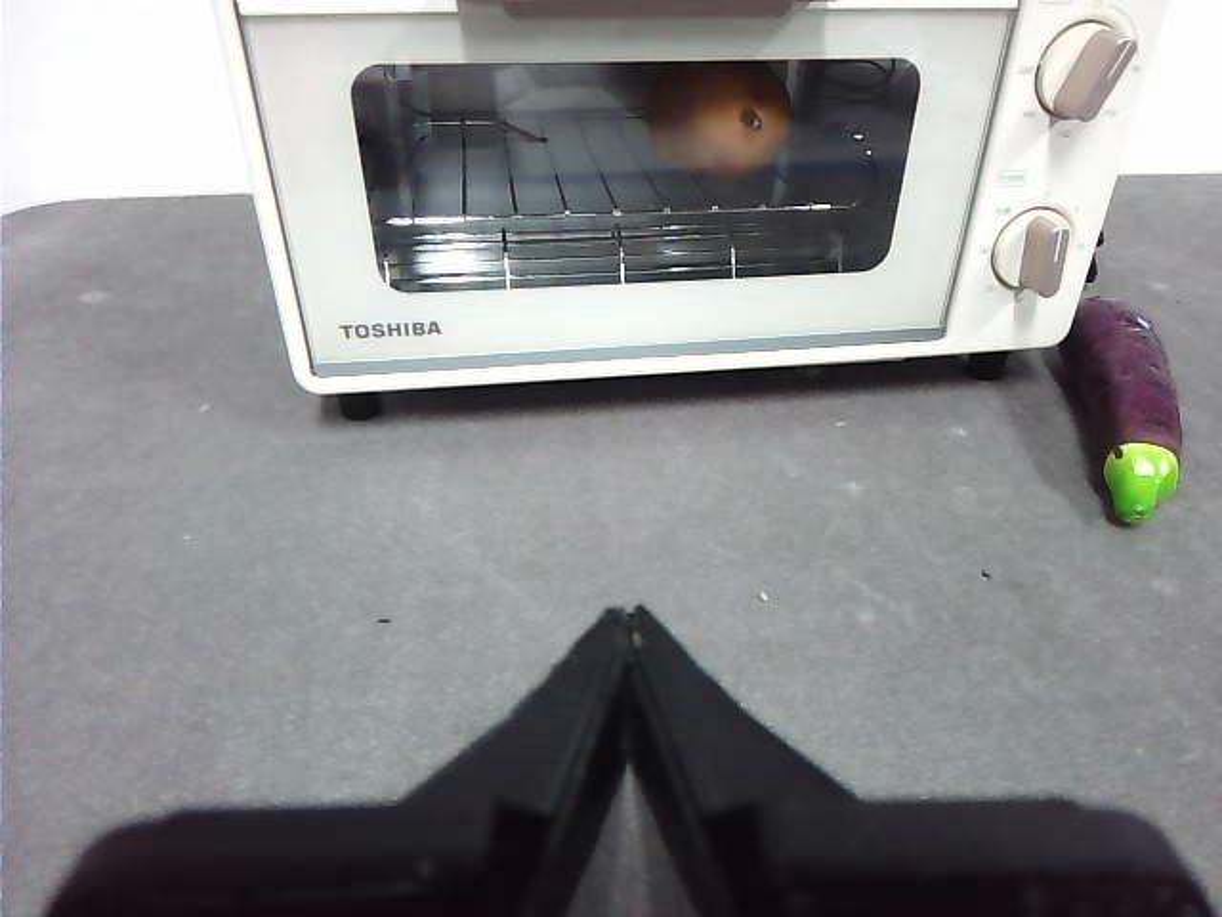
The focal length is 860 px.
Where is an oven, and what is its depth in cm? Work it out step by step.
Pixel: (766, 119)
Endpoints: (256, 196), (1110, 196)
Apparent size = 1110 - 256 = 854 px
Actual size ≈ 35.4 cm
Depth = focal length · actual size / apparent size = 860 · 35.4 / 854 = 35.6 cm
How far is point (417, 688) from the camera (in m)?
0.27
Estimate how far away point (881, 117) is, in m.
0.35
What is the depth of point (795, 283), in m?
0.39
